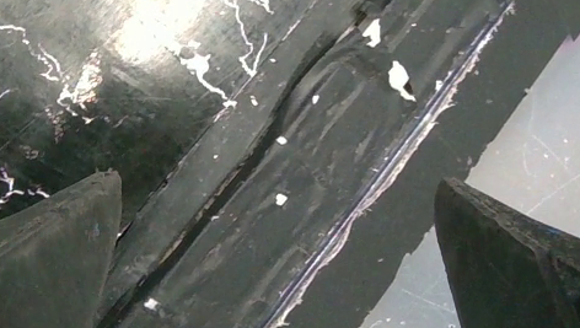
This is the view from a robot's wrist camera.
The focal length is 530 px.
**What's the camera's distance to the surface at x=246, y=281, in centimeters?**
26.9 centimeters

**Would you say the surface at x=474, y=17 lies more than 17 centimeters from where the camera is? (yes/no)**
yes

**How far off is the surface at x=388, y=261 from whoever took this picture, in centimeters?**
31.0 centimeters

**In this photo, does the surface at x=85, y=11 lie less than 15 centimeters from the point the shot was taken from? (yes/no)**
no

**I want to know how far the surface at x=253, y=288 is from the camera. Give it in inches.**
10.7 inches

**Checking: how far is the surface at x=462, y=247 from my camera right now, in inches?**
5.1 inches

